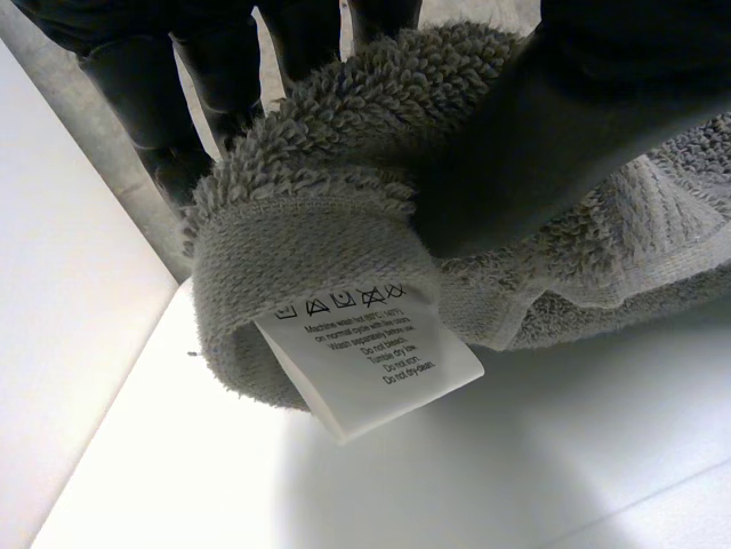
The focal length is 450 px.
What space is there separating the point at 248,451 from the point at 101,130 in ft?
1.64

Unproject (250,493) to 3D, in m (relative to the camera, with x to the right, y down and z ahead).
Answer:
(-0.056, 0.104, 0.216)

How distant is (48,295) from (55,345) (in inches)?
1.92

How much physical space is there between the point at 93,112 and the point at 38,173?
0.15 m

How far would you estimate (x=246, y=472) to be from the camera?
0.753 ft

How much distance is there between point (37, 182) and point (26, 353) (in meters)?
0.20

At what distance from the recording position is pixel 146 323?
498 millimetres

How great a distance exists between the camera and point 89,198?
0.51m

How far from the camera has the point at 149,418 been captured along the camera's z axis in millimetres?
330

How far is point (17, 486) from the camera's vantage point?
10.78 inches

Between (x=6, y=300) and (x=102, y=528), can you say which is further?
(x=6, y=300)

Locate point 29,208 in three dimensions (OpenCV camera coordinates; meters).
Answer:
(-0.309, -0.064, 0.406)

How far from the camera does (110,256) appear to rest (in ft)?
1.63

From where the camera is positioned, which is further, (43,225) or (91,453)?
(43,225)

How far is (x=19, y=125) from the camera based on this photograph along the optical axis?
1.485ft

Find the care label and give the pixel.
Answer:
(366, 355)

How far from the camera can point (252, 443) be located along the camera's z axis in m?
0.25

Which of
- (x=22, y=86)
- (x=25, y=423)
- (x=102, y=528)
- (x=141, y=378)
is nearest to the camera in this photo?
(x=102, y=528)
